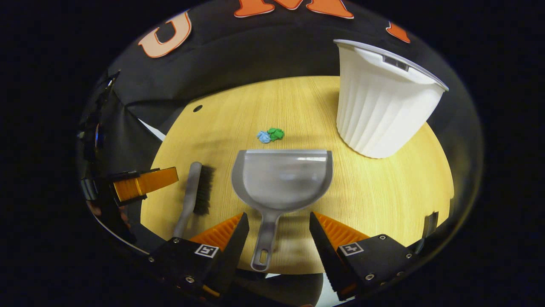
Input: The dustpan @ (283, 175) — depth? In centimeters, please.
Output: ~21.0 centimeters
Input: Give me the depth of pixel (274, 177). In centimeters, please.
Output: ~21.0 centimeters
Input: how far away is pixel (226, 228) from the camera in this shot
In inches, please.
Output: ~4.1 inches
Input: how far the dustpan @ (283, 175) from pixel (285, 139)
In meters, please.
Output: ~0.081 meters
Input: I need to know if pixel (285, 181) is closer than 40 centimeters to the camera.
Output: yes
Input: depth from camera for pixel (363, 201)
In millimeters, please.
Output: ~162 millimeters
